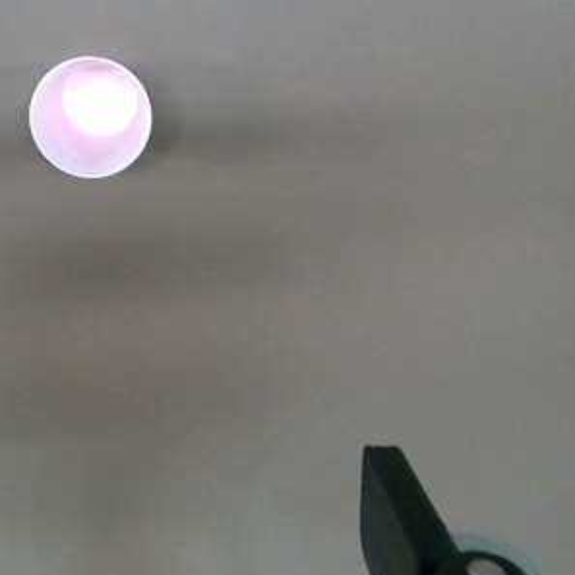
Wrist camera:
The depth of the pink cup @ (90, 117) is 55 cm.
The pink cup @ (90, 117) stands 6 cm high.
